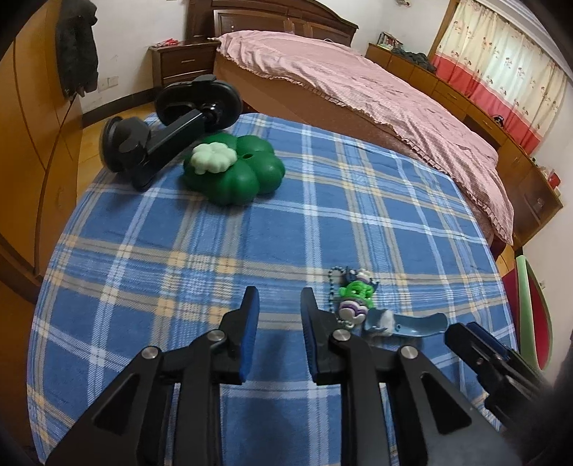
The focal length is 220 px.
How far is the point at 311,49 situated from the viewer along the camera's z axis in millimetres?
1284

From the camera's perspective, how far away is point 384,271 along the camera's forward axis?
0.184m

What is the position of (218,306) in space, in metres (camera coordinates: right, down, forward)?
(-0.045, 0.049, 0.138)

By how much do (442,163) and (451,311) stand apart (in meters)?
0.649

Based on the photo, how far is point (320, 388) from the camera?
0.118 m

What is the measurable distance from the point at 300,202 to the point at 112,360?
0.676ft

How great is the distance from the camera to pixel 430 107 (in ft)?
3.717

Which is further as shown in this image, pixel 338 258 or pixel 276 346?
pixel 338 258

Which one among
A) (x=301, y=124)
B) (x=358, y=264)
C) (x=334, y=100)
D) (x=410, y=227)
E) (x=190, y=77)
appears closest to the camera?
(x=358, y=264)

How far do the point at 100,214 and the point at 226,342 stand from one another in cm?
17.9

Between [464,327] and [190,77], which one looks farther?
[190,77]

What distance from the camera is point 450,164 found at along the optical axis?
589 millimetres

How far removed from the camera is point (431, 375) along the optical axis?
5.0 cm

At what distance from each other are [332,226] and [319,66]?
1113mm

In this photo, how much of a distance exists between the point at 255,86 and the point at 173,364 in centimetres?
129.9

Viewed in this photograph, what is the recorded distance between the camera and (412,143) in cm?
64.4

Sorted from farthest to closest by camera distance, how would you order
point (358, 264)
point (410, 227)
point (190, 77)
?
1. point (190, 77)
2. point (410, 227)
3. point (358, 264)

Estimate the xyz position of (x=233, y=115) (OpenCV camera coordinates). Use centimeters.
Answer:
(-6.1, -13.7, 22.9)

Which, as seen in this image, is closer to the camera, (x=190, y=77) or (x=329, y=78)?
(x=329, y=78)

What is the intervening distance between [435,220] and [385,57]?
3.357 metres

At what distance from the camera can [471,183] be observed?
1.818 ft

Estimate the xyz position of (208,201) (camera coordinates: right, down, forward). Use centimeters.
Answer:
(-6.9, -2.8, 18.7)

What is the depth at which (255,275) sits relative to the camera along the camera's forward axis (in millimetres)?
157
